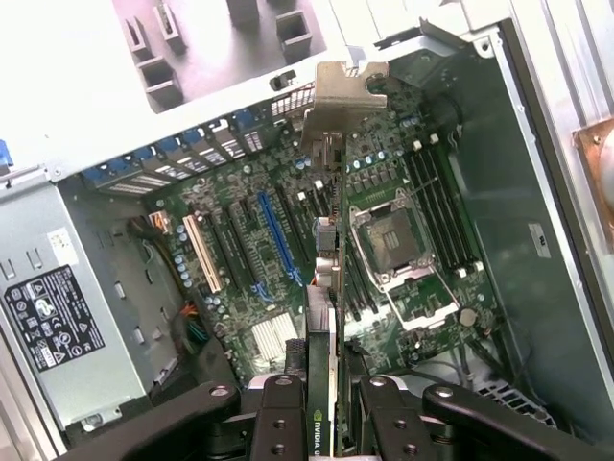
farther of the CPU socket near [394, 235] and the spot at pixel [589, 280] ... CPU socket near [394, 235]
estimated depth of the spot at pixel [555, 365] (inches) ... 14.0
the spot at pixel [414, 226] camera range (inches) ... 16.5
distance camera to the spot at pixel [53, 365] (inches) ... 10.4
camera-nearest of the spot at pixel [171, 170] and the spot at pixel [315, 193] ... spot at pixel [171, 170]
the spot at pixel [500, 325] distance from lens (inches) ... 16.9
